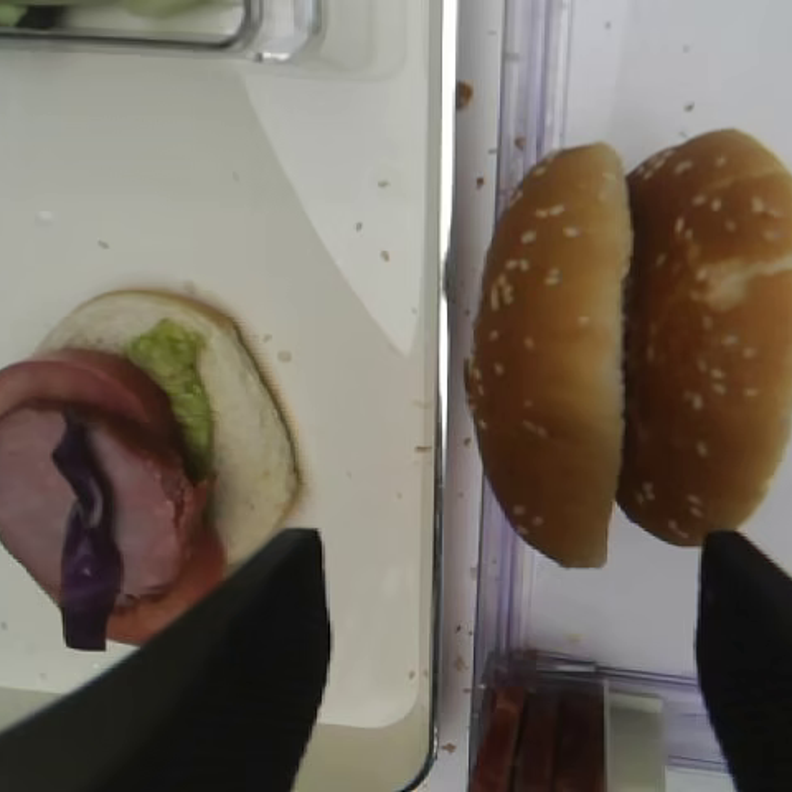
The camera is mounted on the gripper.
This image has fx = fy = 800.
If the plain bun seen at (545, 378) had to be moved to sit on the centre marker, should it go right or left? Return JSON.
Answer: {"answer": "left"}
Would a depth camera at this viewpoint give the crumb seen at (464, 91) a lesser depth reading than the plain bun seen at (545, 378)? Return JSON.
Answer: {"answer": "no"}
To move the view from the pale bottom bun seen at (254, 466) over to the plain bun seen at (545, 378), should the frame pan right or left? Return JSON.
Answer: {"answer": "right"}
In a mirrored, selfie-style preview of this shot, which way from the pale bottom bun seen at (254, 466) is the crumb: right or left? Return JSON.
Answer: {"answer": "left"}
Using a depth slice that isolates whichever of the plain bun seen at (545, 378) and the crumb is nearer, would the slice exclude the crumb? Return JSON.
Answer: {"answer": "yes"}
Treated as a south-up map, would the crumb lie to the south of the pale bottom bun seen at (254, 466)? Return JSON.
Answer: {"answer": "yes"}
